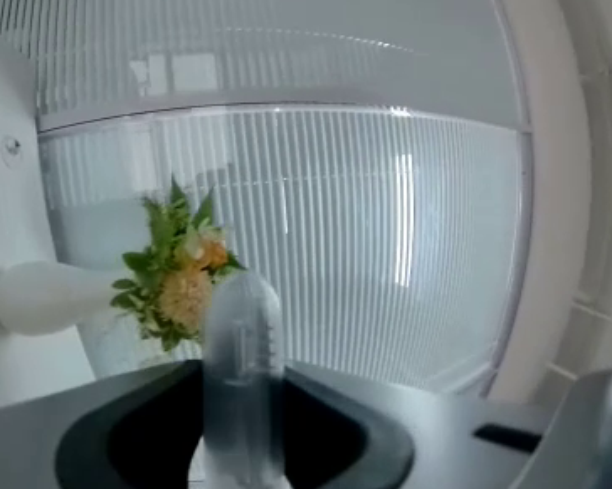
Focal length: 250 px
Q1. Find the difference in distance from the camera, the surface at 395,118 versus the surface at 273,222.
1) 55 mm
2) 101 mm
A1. 2

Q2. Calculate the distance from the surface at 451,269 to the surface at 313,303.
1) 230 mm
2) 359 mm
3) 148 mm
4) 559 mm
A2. 4

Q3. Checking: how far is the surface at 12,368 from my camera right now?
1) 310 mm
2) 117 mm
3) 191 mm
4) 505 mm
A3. 3

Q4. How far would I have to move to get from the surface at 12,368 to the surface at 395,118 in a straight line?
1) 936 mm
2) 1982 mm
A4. 1

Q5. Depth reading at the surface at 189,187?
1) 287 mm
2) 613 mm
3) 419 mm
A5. 3

